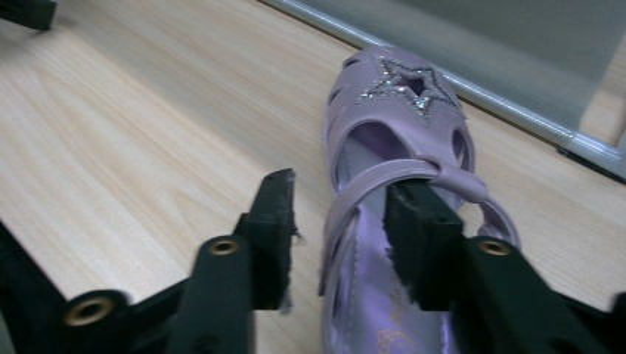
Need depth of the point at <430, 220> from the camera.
7.2cm
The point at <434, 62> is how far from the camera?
20.9cm
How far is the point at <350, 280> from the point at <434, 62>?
16.2cm
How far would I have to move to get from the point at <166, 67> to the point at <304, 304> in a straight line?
18.0cm
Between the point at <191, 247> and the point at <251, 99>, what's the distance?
9.7cm
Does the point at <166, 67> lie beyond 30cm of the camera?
no
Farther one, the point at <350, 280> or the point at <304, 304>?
the point at <304, 304>
